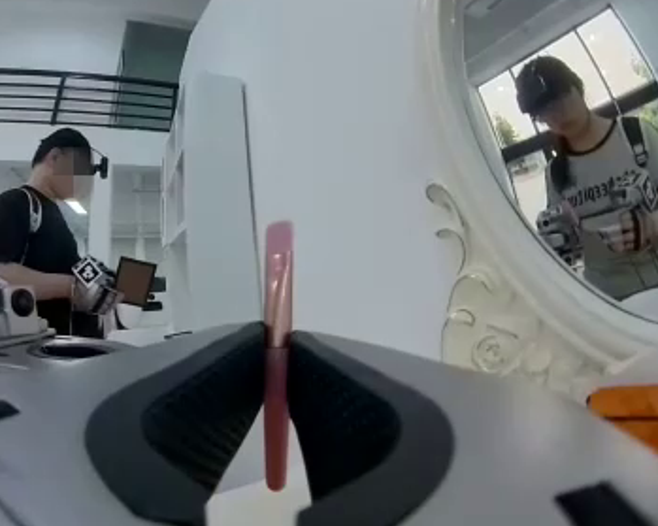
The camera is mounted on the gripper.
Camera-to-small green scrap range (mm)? This photo doesn't show any small green scrap.
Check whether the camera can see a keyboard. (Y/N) N.
